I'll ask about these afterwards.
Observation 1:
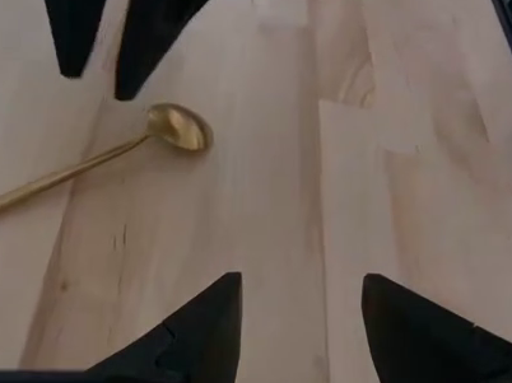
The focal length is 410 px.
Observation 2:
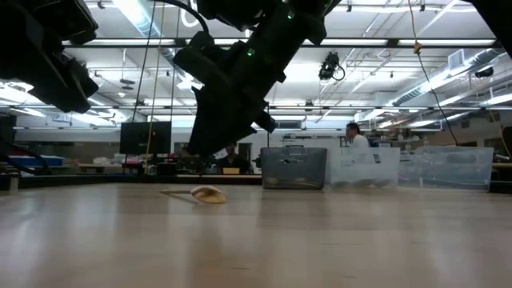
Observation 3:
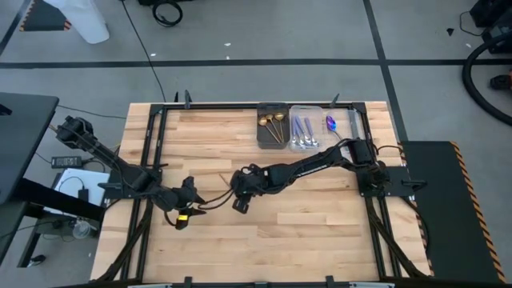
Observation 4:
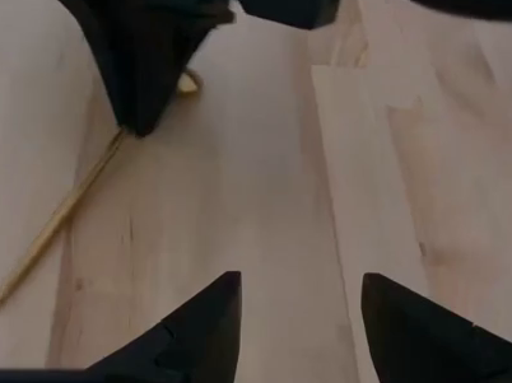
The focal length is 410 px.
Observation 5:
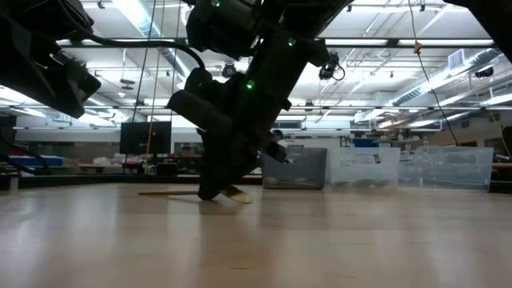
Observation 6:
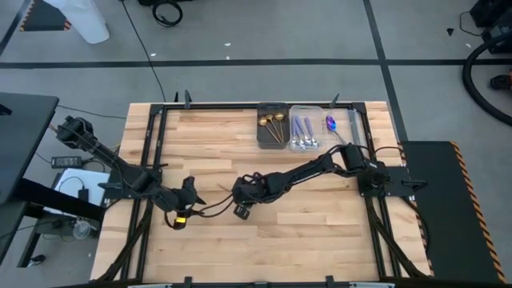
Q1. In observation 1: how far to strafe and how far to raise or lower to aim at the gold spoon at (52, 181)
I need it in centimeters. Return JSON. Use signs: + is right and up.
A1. {"right_cm": -12.3, "up_cm": 0.4}

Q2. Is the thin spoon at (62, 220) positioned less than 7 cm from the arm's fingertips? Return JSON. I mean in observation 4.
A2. {"answer": false}

